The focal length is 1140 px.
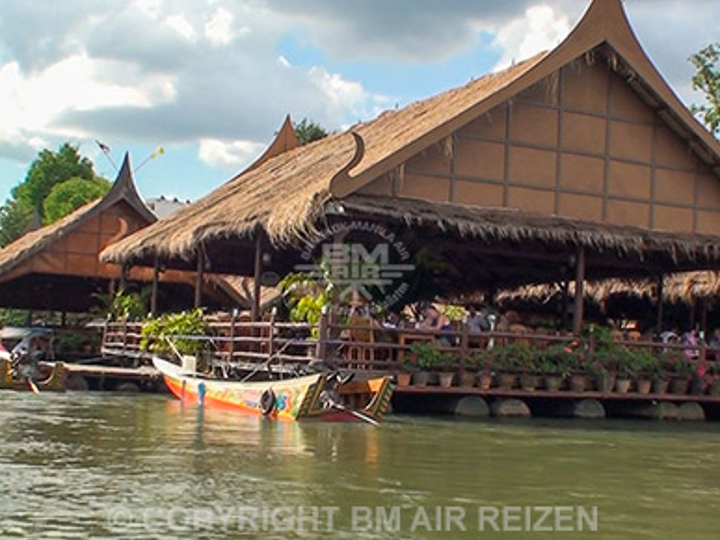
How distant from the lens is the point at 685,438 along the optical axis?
40.7ft

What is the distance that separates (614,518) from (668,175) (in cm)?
1004

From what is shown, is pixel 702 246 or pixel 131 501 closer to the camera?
pixel 131 501

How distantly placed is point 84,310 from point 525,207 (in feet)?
62.1

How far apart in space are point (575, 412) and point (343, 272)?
3.66 meters

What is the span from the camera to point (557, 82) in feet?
49.2

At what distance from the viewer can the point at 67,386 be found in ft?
59.5

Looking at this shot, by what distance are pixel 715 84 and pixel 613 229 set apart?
88.0ft

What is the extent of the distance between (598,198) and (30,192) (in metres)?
47.5

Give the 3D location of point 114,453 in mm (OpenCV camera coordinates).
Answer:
(-1943, 1450, 8992)

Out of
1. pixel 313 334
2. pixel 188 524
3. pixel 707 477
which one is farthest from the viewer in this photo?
pixel 313 334

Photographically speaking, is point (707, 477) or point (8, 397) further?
point (8, 397)

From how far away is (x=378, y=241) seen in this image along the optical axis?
16861 millimetres

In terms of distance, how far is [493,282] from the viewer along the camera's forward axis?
839 inches

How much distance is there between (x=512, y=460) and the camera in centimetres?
928

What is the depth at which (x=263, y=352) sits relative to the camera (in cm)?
1443

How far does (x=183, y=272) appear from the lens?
79.4ft

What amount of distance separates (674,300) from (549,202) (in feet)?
23.0

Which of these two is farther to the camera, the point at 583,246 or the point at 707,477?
the point at 583,246

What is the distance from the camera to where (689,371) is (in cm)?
1507

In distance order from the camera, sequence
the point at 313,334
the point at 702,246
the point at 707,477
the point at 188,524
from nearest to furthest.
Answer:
the point at 188,524
the point at 707,477
the point at 313,334
the point at 702,246

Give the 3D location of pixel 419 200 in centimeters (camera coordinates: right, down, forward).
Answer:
(73, -86, 1395)

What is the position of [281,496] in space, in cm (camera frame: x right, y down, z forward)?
(-48, 138, 696)
